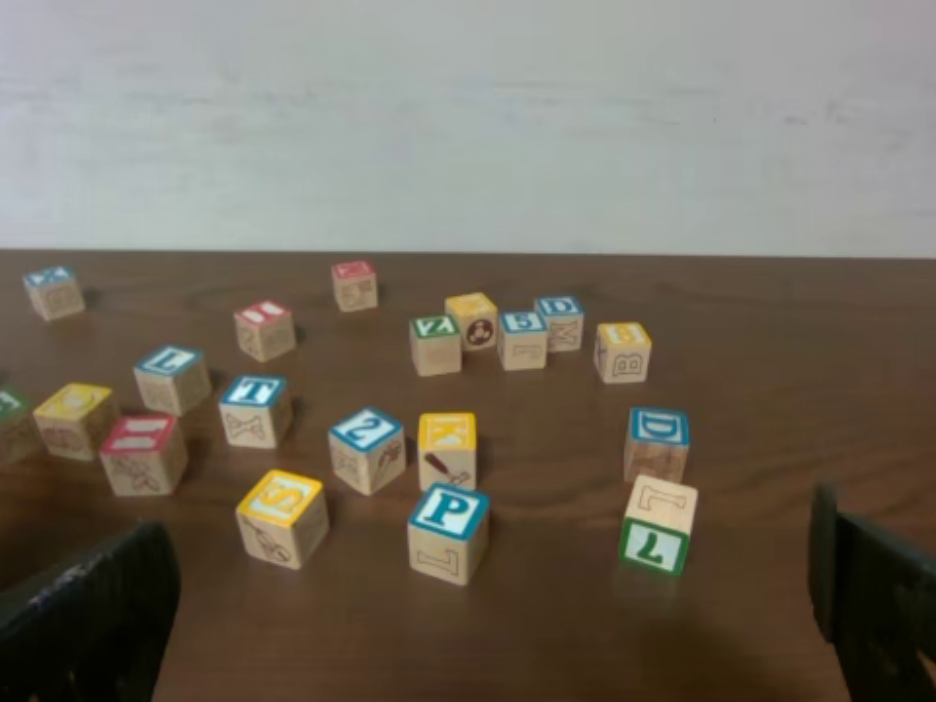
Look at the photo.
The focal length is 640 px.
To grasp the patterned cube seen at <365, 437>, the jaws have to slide left.
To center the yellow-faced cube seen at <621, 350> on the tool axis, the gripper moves 3.5 in right and 4.2 in down.
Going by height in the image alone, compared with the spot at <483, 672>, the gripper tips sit higher.
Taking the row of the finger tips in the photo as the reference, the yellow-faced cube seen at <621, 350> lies above it.
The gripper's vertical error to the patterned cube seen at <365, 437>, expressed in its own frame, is 4.4 in down.
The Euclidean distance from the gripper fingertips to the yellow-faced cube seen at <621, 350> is 13.6 in.
